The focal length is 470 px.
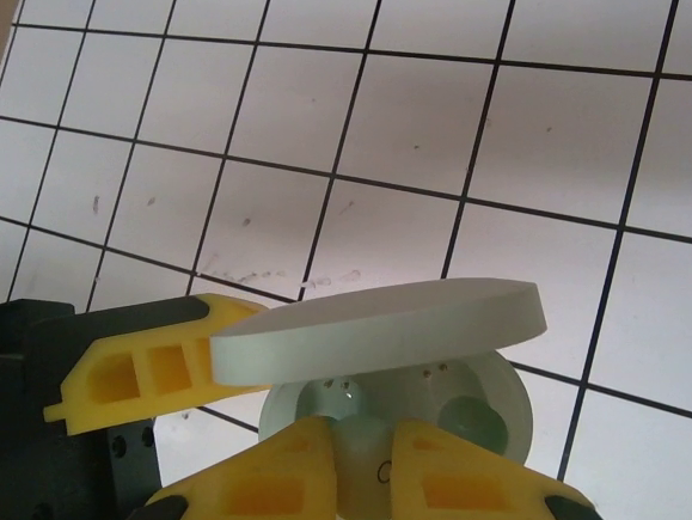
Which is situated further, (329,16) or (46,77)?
(46,77)

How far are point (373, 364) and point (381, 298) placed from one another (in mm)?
20

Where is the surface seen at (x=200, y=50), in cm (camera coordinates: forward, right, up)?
(42.0, -12.8, 18.4)

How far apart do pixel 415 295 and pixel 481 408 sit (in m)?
0.031

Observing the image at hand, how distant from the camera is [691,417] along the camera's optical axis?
10.39 inches

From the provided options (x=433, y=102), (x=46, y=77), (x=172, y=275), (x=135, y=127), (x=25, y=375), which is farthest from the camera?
(x=46, y=77)

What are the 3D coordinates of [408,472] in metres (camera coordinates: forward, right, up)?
(0.068, 0.009, -0.031)

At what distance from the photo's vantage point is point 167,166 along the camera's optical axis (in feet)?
1.358

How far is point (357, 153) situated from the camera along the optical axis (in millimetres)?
356

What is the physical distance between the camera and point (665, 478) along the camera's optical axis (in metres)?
0.264

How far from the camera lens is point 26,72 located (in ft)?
1.613

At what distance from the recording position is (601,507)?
272mm

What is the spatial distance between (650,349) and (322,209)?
9.27 inches

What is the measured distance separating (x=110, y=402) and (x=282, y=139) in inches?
12.03

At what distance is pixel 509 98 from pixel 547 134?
1.46 inches

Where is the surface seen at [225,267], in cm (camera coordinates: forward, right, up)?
(38.1, -9.7, -0.6)

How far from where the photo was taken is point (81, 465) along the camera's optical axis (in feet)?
0.411

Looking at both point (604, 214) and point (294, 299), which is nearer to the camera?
point (604, 214)

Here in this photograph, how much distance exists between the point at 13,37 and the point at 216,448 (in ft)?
1.574

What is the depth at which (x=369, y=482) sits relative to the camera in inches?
3.24

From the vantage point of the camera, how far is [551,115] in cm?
31.4

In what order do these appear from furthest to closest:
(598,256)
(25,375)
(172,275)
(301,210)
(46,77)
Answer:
(46,77) → (172,275) → (301,210) → (598,256) → (25,375)
